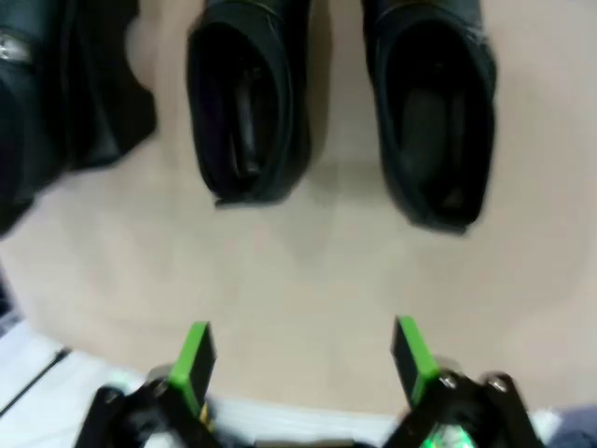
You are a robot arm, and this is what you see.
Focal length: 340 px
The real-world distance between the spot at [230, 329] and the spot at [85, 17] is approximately 35 cm.
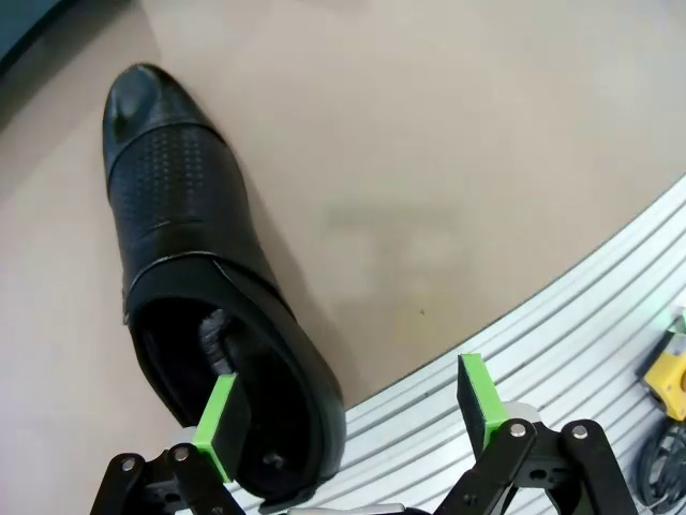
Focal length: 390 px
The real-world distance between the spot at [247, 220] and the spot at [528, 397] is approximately 35 cm.
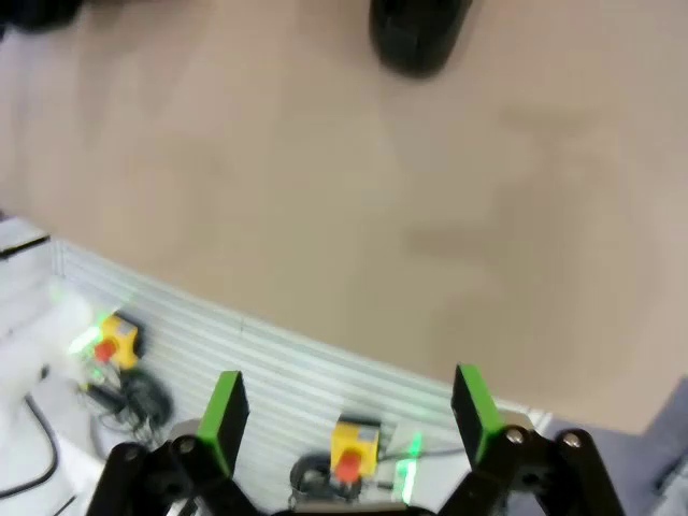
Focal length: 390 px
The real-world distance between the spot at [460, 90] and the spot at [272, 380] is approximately 54 cm.
